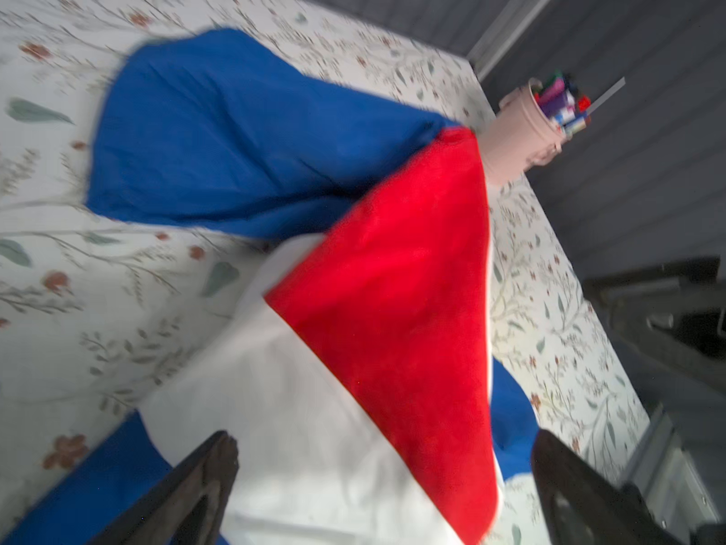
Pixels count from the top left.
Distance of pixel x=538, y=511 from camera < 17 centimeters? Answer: no
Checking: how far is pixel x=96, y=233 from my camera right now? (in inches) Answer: approx. 8.6 inches
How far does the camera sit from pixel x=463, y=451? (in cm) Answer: approx. 14.4 centimeters
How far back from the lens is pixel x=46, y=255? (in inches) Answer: approx. 7.9 inches
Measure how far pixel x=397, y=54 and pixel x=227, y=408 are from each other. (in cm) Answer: approx. 53.7 centimeters
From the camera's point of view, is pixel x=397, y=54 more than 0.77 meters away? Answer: no
